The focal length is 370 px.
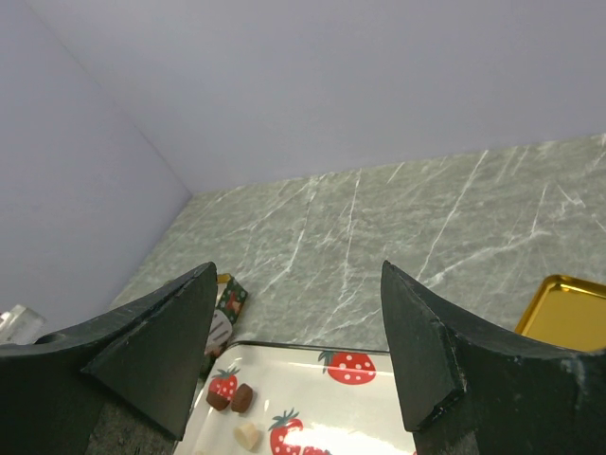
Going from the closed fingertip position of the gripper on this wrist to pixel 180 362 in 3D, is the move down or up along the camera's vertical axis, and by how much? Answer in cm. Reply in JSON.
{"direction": "down", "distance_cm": 2.1}

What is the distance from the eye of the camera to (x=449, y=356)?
74mm

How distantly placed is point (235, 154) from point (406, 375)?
2.783ft

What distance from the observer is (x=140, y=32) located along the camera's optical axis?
0.738 m

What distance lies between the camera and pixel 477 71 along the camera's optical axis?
559 millimetres

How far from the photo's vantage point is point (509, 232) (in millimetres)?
504

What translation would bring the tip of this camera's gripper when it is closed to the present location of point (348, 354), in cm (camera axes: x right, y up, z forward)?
(5.4, -14.5, 32.4)

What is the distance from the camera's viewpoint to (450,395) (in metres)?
0.074

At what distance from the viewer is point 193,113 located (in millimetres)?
851

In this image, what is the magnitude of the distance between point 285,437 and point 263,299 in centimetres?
23.5

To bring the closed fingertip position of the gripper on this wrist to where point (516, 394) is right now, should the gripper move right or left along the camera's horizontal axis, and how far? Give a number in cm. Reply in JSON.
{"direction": "right", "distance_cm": 3.5}

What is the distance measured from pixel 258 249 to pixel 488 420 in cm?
69.1

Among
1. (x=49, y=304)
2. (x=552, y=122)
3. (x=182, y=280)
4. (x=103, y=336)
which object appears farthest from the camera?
(x=49, y=304)

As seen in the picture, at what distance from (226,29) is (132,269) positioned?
608mm

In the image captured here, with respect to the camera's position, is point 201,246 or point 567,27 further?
point 201,246

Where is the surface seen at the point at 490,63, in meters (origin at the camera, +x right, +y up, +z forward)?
(0.266, 0.240, 0.543)

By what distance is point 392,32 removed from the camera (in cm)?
56.3

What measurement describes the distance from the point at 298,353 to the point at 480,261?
0.905 feet

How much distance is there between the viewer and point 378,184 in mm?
711

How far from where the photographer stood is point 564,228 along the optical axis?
471 millimetres

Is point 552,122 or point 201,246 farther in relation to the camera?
point 201,246

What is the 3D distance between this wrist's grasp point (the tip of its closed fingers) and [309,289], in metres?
0.462

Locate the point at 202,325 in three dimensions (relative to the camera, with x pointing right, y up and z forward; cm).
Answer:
(-3.7, -3.4, 12.8)

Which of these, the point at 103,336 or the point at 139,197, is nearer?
the point at 103,336

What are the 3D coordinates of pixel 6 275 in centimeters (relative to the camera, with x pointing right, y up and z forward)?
(-59.2, -9.6, 71.5)

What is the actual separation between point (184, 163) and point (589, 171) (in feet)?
2.899

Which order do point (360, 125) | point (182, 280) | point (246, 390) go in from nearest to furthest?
1. point (182, 280)
2. point (246, 390)
3. point (360, 125)
